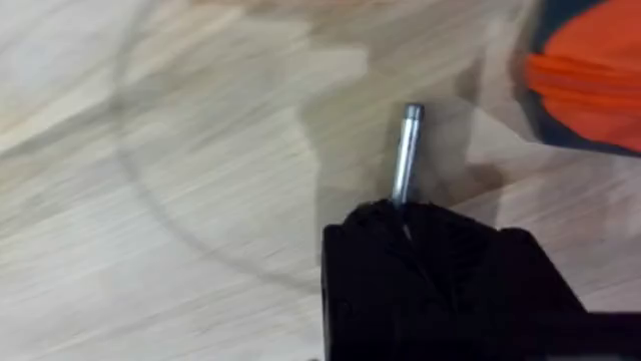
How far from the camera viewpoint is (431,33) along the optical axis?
184 mm

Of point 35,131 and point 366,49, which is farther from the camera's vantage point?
point 35,131

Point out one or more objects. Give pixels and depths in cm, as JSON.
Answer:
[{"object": "silvery grey pen", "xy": [406, 155], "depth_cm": 20.3}]

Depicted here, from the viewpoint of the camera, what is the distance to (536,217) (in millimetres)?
216

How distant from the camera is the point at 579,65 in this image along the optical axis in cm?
14.3

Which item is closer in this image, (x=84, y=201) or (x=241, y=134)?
(x=241, y=134)

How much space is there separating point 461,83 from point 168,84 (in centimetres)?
15.8

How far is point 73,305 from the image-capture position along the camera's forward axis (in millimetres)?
261

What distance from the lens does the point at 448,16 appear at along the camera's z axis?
181 mm

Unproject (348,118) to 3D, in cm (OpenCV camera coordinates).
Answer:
(1.7, -3.6, 20.2)

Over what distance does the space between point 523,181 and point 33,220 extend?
0.305m

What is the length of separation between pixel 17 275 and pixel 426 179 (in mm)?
283

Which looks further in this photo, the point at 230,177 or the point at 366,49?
the point at 230,177

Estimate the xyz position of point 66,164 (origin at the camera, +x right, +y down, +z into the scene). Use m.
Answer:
(-0.153, -0.012, 0.222)

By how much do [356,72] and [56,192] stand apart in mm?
198

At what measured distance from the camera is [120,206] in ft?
0.753

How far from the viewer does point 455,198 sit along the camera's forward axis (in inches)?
8.46

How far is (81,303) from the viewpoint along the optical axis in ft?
0.853
